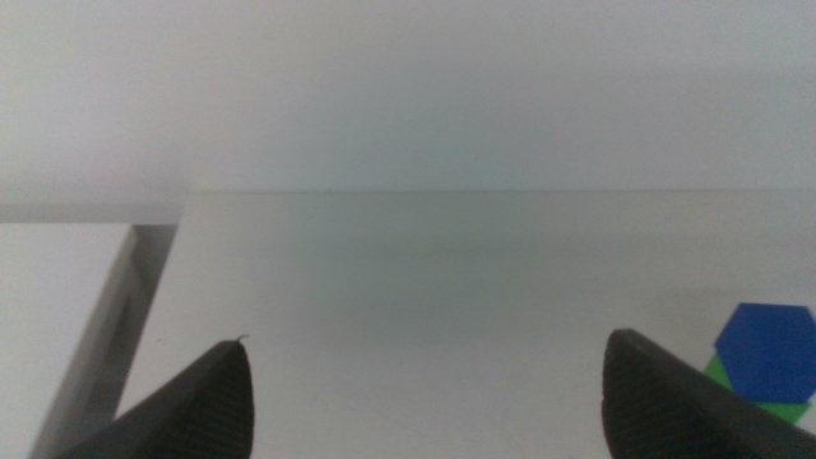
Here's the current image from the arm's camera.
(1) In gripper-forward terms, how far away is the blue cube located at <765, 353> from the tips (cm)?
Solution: 22.5 centimeters.
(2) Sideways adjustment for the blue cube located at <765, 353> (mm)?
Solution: 234 millimeters right.
